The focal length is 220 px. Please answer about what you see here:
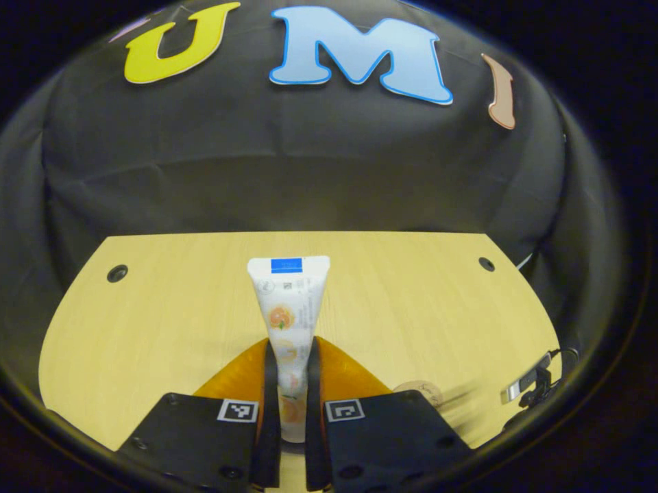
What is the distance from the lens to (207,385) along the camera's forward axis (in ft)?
0.230

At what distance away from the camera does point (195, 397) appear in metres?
0.055

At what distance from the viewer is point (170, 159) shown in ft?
1.257

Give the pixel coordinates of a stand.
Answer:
(543, 378)

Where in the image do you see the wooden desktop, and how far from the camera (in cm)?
(163,322), 26.3 cm

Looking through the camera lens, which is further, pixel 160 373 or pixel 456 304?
pixel 456 304

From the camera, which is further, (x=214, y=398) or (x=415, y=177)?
(x=415, y=177)

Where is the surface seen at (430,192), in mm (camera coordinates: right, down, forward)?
(281, -164, 530)

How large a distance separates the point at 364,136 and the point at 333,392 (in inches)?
19.42

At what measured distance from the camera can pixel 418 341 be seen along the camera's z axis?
31.4cm

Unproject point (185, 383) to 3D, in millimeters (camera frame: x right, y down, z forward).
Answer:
(-186, 219, 192)

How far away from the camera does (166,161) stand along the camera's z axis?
38.2 cm

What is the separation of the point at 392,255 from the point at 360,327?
23.0 centimetres

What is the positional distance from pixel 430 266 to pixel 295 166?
40.5cm

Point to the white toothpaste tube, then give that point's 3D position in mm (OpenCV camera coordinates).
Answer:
(287,302), at (-18, 28, 92)

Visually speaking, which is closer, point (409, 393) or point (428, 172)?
point (409, 393)

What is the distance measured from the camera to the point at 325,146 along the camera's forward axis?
0.429 metres

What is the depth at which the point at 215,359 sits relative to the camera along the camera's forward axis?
9.45 inches

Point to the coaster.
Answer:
(421, 389)

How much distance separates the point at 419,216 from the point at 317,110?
16.09 inches

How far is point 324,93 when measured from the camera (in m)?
0.344
